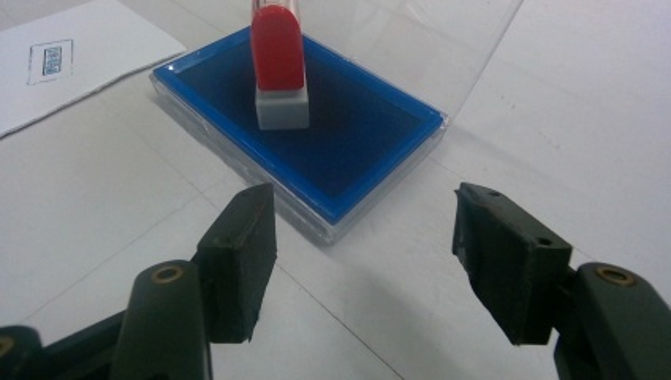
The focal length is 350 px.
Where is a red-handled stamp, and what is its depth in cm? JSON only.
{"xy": [279, 60], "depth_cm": 14.3}
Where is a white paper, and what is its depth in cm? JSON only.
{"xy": [64, 64], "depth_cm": 20.8}
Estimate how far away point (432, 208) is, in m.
0.16
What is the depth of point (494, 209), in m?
0.08
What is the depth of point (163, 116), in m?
0.19
